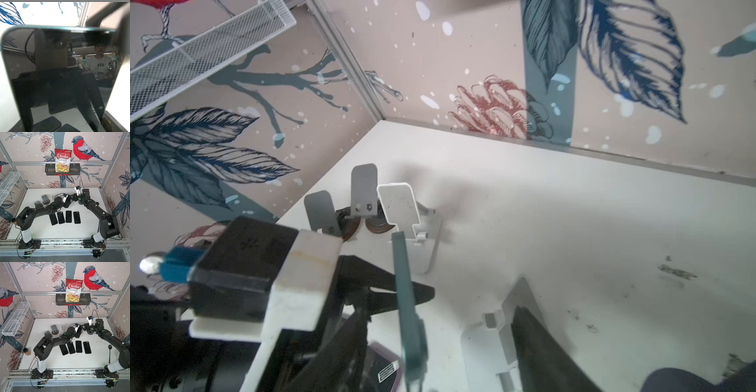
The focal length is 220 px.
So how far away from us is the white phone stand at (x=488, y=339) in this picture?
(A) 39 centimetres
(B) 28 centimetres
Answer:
B
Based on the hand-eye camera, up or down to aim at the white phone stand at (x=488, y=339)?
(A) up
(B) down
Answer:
B
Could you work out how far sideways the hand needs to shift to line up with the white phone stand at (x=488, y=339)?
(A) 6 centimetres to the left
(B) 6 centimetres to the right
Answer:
B
